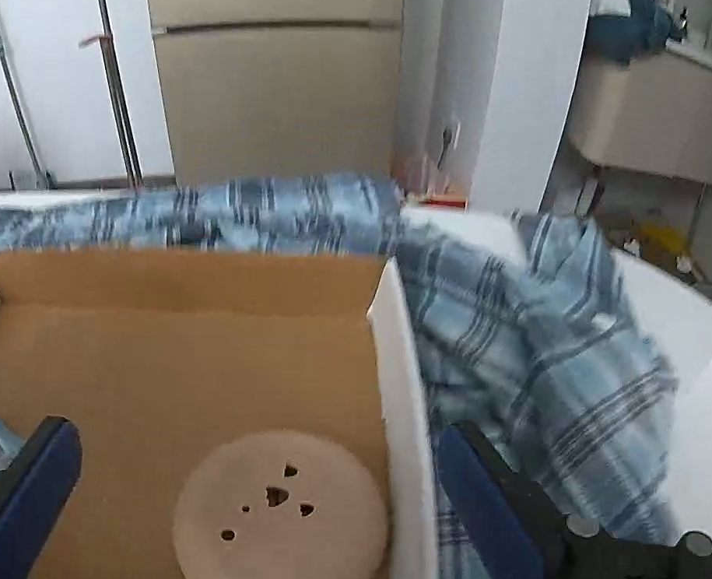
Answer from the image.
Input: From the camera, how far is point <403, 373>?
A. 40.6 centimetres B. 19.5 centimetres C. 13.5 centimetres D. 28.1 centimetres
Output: B
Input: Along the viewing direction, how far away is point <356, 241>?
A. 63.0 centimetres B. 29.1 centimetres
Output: B
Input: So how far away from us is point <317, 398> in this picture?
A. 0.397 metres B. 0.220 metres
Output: B
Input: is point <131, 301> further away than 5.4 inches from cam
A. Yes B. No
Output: A
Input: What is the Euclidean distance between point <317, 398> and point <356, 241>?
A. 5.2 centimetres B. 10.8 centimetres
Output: B
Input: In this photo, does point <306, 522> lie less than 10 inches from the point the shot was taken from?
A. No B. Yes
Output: B
